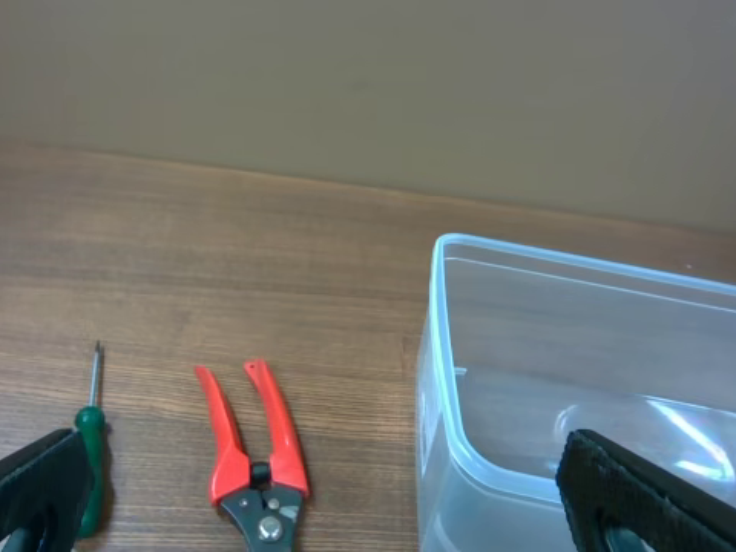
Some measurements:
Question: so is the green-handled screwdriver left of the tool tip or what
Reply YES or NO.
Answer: YES

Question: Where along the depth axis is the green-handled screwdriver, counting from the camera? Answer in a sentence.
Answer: It's about 275 mm away.

